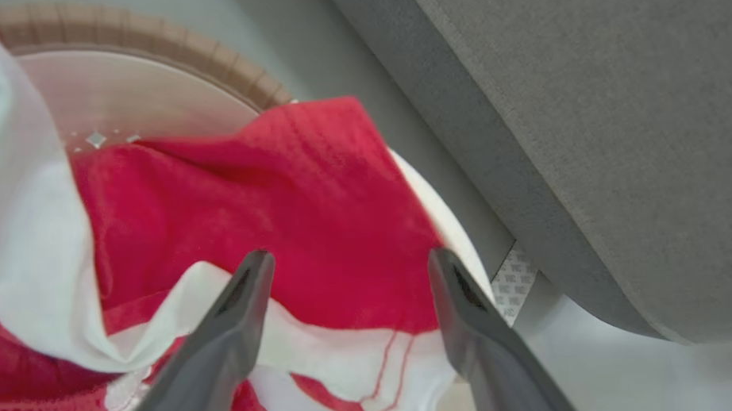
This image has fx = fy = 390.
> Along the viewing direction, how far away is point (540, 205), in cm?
28.6cm
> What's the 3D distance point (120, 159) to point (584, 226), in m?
0.277m
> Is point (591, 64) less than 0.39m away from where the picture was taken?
Yes
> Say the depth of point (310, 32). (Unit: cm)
35.6cm
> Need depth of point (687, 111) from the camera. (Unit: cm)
20.5cm
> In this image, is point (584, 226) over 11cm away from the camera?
Yes
